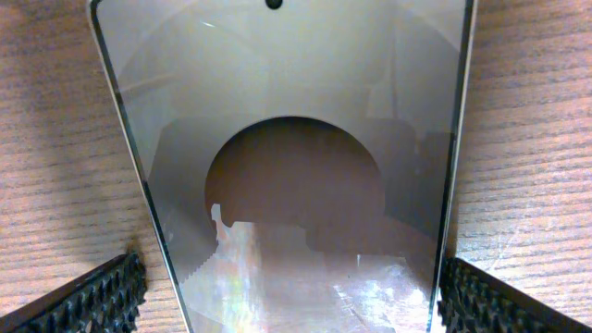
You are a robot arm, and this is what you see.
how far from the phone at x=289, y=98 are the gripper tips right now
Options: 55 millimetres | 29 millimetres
55 millimetres
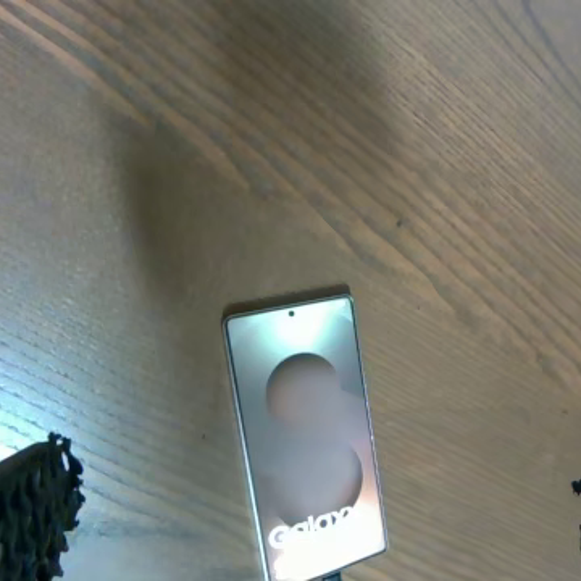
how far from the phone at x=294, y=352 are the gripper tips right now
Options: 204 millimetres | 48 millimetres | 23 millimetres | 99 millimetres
204 millimetres
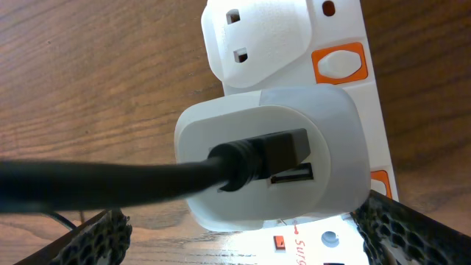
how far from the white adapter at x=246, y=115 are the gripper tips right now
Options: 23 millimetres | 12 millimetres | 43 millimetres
43 millimetres
